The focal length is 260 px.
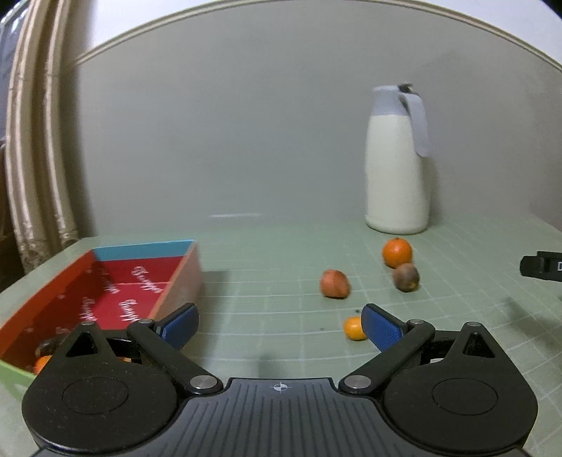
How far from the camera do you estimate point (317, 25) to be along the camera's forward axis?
425 millimetres

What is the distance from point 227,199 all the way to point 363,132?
13.10 inches

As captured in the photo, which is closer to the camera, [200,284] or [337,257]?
[200,284]

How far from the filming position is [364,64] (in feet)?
1.470

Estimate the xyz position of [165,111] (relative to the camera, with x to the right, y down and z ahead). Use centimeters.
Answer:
(-26.5, -30.1, 51.2)

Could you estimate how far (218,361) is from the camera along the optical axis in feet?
0.654

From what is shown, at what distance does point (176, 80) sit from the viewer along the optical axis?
48.6 cm

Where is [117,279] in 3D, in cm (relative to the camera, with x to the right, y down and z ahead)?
(-23.2, 5.3, 31.9)

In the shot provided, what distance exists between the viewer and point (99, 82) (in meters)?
0.484

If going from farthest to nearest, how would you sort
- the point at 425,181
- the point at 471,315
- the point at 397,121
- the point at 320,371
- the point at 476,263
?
1. the point at 425,181
2. the point at 397,121
3. the point at 476,263
4. the point at 471,315
5. the point at 320,371

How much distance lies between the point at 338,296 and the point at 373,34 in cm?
55.9

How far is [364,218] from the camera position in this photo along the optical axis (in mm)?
548

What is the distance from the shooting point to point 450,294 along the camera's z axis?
250mm

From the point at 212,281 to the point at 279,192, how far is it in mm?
290

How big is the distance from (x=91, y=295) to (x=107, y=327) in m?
0.089

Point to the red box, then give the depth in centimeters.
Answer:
[116,281], 32.0 centimeters

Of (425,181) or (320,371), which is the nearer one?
(320,371)

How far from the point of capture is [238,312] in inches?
10.44
